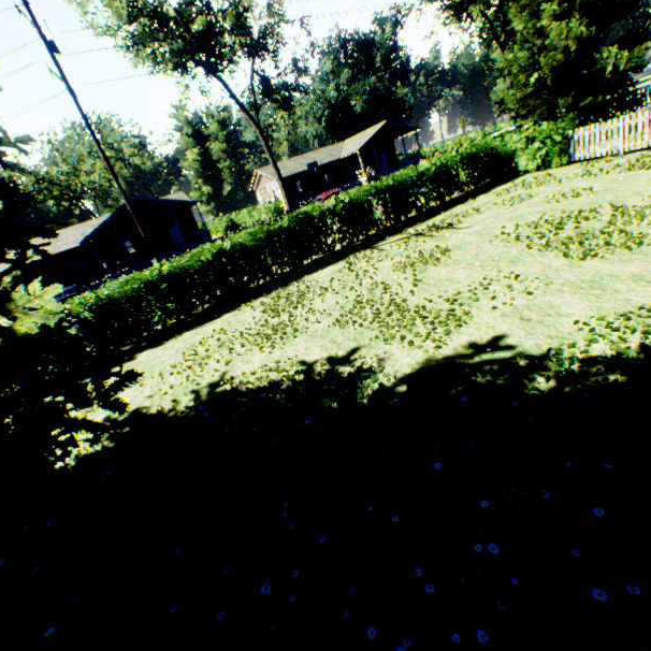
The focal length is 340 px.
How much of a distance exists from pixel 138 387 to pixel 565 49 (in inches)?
975

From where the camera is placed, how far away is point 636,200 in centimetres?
856

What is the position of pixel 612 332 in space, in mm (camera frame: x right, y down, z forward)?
(3722, 88, 4497)

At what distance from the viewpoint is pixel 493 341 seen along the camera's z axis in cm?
516

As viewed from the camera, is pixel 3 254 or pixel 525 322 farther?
pixel 525 322

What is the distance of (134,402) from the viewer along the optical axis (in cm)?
727

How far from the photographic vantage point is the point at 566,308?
17.4 ft

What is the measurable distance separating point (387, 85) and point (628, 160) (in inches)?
2134

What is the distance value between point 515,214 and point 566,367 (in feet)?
27.9

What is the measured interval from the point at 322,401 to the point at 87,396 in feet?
9.59

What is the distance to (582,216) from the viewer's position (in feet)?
28.2

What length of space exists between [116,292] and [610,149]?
62.4 feet

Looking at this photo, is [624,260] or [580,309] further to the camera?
[624,260]

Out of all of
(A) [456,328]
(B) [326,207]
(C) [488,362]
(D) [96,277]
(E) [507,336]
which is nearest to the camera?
(C) [488,362]

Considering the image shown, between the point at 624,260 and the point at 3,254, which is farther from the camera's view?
the point at 624,260

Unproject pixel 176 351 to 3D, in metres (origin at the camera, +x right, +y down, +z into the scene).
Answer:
(-4.07, 0.71, 9.35)

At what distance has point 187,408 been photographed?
6.28 m

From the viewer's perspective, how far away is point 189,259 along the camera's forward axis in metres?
11.7

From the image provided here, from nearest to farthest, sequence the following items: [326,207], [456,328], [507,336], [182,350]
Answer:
1. [507,336]
2. [456,328]
3. [182,350]
4. [326,207]

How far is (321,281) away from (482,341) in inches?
255

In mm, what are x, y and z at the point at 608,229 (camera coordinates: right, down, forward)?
(6045, -2059, 7377)

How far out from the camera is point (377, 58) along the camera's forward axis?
55856 millimetres

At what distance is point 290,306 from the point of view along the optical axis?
31.8 ft
